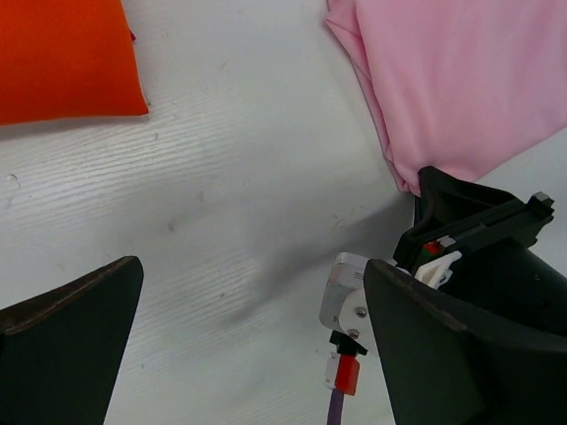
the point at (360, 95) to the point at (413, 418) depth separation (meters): 0.207
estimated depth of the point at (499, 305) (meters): 0.205
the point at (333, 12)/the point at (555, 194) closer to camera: point at (333, 12)
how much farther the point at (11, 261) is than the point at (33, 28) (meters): 0.060
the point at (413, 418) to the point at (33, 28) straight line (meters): 0.222
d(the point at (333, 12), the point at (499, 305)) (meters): 0.225
